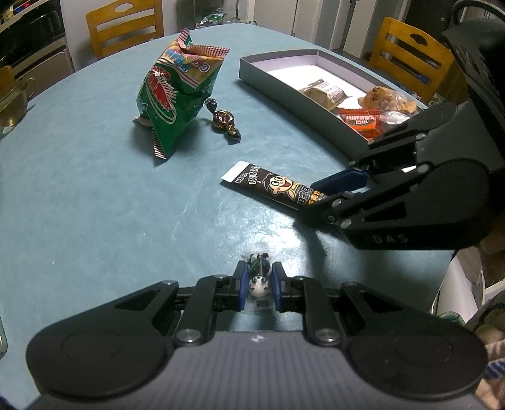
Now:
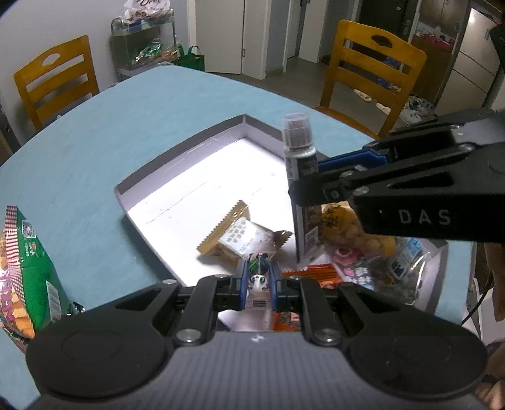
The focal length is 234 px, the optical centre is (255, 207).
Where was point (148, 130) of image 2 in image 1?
[245, 51]
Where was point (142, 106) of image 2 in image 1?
[235, 40]
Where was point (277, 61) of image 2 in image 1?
hidden
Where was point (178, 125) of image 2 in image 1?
[268, 52]
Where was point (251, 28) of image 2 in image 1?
[303, 15]
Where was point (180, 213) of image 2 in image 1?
hidden
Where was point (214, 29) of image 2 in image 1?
[267, 11]
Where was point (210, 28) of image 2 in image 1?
[264, 9]
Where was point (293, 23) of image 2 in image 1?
[342, 17]
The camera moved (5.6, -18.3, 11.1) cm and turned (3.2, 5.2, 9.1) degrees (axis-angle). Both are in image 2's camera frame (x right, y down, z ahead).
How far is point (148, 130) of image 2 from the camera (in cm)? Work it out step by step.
In image 1: (245, 51)
Lens distortion: too large to triangulate
Depth ≈ 32.1 cm
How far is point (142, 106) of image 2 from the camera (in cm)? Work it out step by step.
In image 1: (235, 40)
Lens distortion: too large to triangulate
Depth ≈ 37.2 cm
